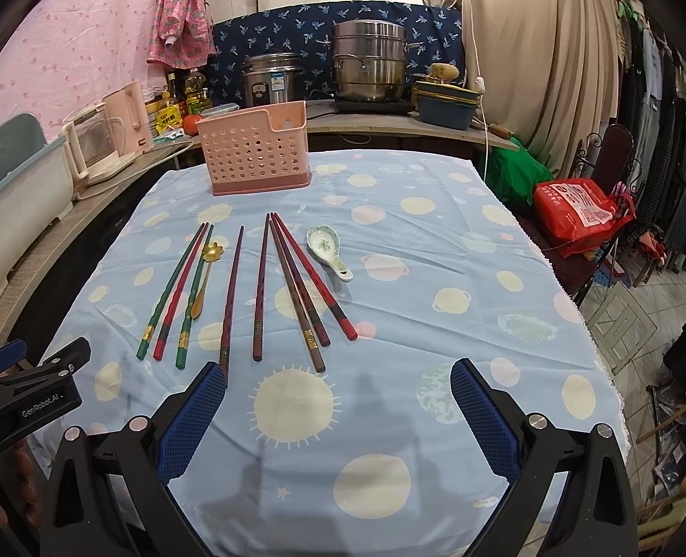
If I'm looking through this camera, how far away is the surface at <440, 125>? Answer in m.
Somewhere near 0.765 metres.

If I'm looking through this camera, how far away is the surface at <478, 258>? Answer in m.
Somewhere near 0.307 metres.

If I'm looking through this camera, how far away is the surface at <284, 480>? Answer in m.
Somewhere near 0.147 metres.

If I'm looking through this camera, how far away is the surface at <429, 91>? Answer in m.
Somewhere near 0.693 metres.

